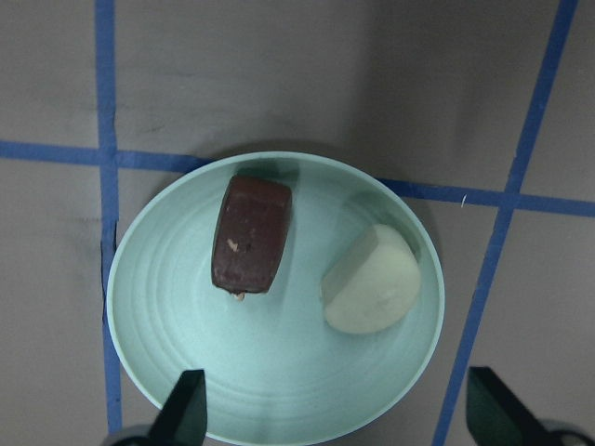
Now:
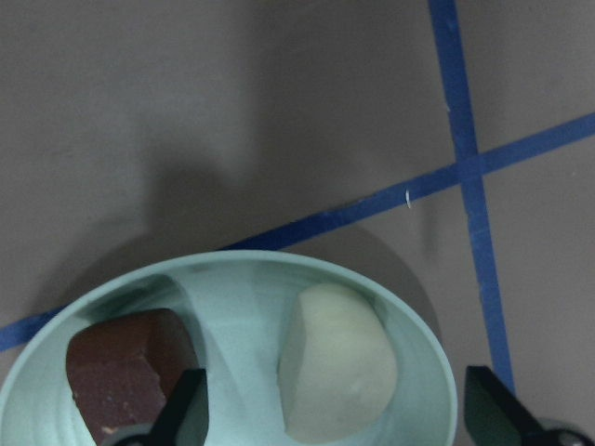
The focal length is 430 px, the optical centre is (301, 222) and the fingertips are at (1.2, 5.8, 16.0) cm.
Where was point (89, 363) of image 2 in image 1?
[246, 193]
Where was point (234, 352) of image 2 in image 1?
[302, 249]
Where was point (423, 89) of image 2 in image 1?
[507, 136]
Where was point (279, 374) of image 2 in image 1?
[324, 277]
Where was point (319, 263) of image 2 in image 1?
[402, 206]
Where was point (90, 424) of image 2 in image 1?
[223, 232]
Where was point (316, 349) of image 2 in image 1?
[381, 254]
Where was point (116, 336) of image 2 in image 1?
[266, 187]
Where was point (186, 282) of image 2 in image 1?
[304, 183]
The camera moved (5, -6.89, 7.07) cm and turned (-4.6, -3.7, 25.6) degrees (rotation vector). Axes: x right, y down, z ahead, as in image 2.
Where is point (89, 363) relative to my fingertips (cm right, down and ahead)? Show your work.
In image 1: (246, 193)
Lens distortion: small
With the camera's turn undone = (246, 193) rotated by (4.6, 3.7, -25.6) degrees = (258, 180)
Shift in y = 180 - 363 = -183 px
Pixels from centre = 180 - 222 = -42 px
Depth = (focal length * move down - pixels from centre * move ahead) / shift = (430 * (-6.89) - (-42) * 7.07) / (-183) = (-2962.7 - (-296.94)) / (-183) = -2665.76 / (-183) = 14.6 cm
Right of the camera = (x - centre x) * depth / focal length = (89 - 301) * 14.6 / 430 = -7.2 cm
Down from the camera = (y - centre y) * depth / focal length = (363 - 222) * 14.6 / 430 = 4.8 cm
From the fingertips = (right, down, depth) - fingertips = (-7.2, 4.8, 14.6) - (1.2, 5.8, 16.0) = (-8.4, -1.0, -1.4) cm
Between the fingers? no
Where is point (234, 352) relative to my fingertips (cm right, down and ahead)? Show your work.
In image 1: (302, 249)
Lens distortion: small
With the camera's turn undone = (302, 249) rotated by (4.6, 3.7, -25.6) degrees = (333, 206)
Shift in y = 206 - 352 = -146 px
Pixels from centre = 206 - 222 = -16 px
Depth = (focal length * move down - pixels from centre * move ahead) / shift = (430 * (-6.89) - (-16) * 7.07) / (-146) = (-2962.7 - (-113.12)) / (-146) = -2849.58 / (-146) = 19.5 cm
Right of the camera = (x - centre x) * depth / focal length = (234 - 301) * 19.5 / 430 = -3.0 cm
Down from the camera = (y - centre y) * depth / focal length = (352 - 222) * 19.5 / 430 = 5.9 cm
From the fingertips = (right, down, depth) - fingertips = (-3.0, 5.9, 19.5) - (1.2, 5.8, 16.0) = (-4.2, 0.1, 3.5) cm
Between the fingers? no
